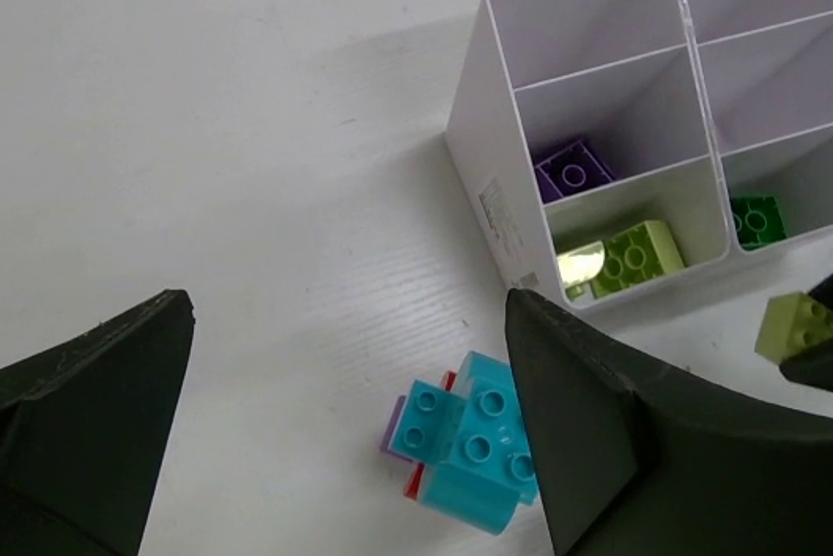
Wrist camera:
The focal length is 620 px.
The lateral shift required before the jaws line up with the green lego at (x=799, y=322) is 21 cm right.
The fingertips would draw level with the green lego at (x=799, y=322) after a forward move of 7 cm.
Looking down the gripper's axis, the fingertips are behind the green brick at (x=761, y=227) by 15 cm.
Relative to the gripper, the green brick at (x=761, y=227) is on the right.
